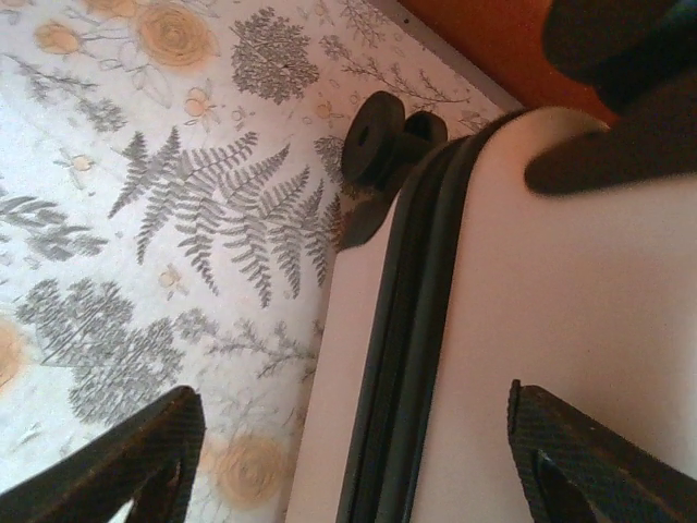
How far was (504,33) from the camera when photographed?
0.330 metres

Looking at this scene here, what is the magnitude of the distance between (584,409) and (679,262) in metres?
0.037

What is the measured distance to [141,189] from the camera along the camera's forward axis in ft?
0.746

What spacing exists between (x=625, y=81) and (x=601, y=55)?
0.035ft

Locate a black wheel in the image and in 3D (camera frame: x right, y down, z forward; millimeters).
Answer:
(376,136), at (15, -70, 242)

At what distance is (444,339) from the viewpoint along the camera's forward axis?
0.137 m

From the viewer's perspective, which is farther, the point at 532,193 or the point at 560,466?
the point at 532,193

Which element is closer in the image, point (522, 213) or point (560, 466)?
point (560, 466)

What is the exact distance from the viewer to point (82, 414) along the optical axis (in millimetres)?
206

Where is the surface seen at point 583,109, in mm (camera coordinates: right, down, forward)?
(203, -131, 365)

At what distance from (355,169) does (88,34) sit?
160mm

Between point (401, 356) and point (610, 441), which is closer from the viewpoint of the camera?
point (610, 441)

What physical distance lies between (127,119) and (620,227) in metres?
0.235

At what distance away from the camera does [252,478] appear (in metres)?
0.236

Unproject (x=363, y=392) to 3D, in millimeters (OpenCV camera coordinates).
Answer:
(5, 49, 157)

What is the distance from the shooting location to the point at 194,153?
0.791ft

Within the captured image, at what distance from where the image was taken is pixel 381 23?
307 mm

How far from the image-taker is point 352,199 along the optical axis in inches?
11.09
